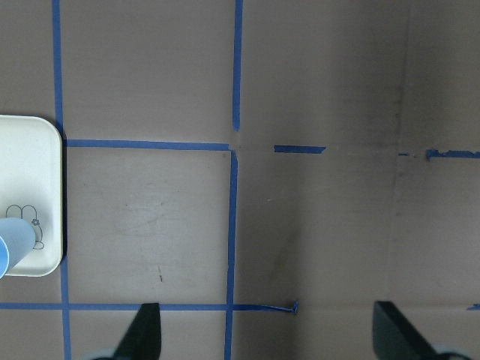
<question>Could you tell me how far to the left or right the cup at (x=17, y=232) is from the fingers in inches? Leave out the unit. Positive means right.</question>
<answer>-11.8</answer>
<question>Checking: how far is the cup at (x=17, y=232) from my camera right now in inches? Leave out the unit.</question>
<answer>17.4</answer>
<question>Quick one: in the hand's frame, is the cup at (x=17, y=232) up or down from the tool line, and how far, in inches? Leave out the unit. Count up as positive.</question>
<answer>-1.5</answer>
